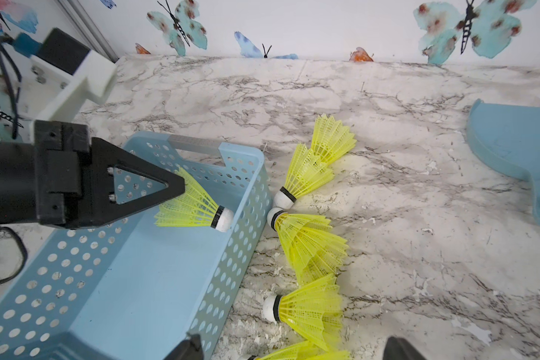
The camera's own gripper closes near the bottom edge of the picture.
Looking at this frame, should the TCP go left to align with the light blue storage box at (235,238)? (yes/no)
Yes
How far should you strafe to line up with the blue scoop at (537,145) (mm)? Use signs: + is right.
312
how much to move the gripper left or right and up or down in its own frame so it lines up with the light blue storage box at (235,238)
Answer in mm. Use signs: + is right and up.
(-53, -49)
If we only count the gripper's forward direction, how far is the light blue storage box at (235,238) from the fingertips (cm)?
15.6
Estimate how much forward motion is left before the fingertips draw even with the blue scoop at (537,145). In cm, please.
25.4
